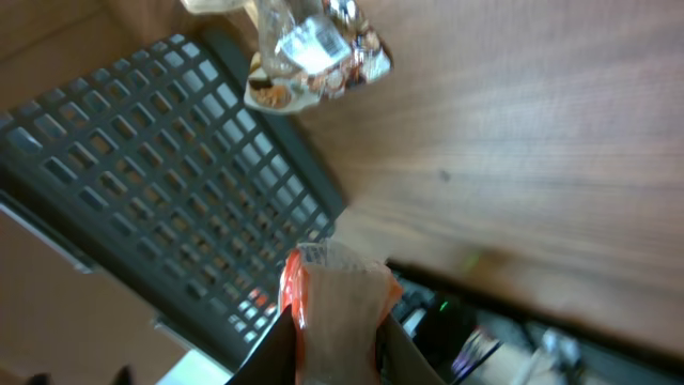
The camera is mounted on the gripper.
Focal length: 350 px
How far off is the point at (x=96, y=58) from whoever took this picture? 68.9 centimetres.
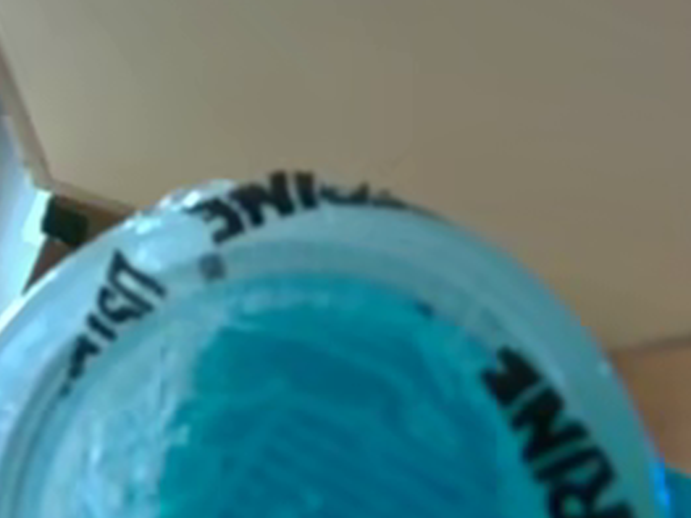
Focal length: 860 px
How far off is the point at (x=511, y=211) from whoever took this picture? 74.6 centimetres.
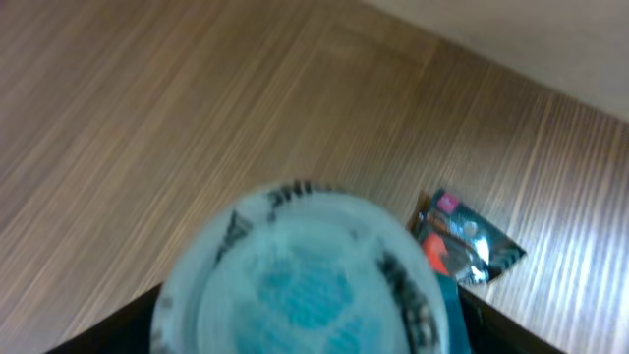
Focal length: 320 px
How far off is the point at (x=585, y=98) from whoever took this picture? 30.7 centimetres.
